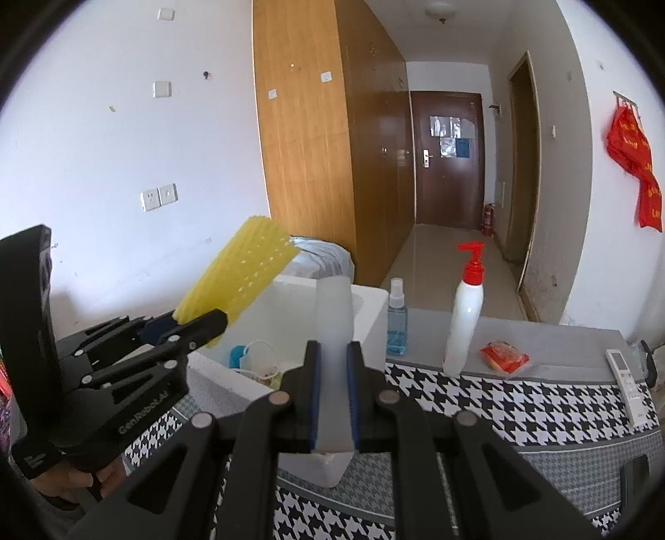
how about the sleeve near (241, 274), is it farther than 420 mm from the camera
no

What distance is the houndstooth cloth near (519, 407) from the camera at?
256 mm

which of the white foam sheet near (333, 327) and the blue spray bottle near (397, 319) does the camera see from farther away
the blue spray bottle

Looking at this photo, what's the depth of the red packet near (505, 357)?
319 mm

